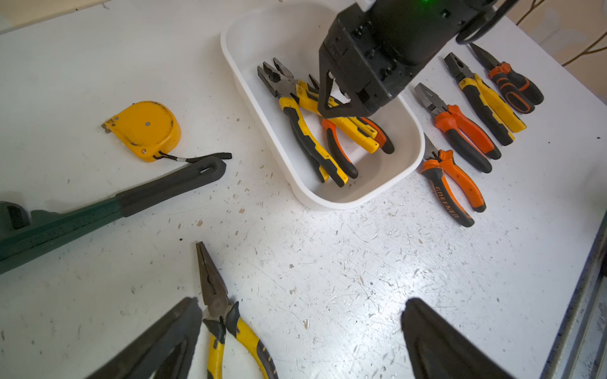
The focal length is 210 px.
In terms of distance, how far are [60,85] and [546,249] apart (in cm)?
66.1

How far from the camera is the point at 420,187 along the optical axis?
0.966 ft

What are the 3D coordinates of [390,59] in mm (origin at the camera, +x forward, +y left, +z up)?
(164, -68, 93)

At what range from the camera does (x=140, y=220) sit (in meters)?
0.220

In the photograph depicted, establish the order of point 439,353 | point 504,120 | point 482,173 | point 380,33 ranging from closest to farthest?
point 439,353 → point 380,33 → point 482,173 → point 504,120

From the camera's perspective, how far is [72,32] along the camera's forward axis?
0.271 meters

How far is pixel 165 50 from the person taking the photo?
0.287m

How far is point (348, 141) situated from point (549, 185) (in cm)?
34.1

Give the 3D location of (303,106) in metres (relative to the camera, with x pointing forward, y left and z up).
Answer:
(0.276, -0.001, 0.099)

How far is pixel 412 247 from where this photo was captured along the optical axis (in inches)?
10.44

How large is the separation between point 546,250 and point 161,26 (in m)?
0.621

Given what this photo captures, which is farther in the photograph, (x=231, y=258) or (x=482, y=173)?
(x=482, y=173)

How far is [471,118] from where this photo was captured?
0.355 meters

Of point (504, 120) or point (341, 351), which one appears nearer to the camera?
point (341, 351)

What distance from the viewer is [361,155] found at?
0.292 m

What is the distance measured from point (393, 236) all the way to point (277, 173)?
163 mm

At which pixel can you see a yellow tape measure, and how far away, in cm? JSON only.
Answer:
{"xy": [144, 131], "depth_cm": 22.8}

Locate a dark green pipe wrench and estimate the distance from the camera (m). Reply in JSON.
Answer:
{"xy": [98, 213], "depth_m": 0.204}

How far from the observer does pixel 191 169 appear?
0.232 meters

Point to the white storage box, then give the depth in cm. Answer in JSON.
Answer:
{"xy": [250, 43], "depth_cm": 28.7}
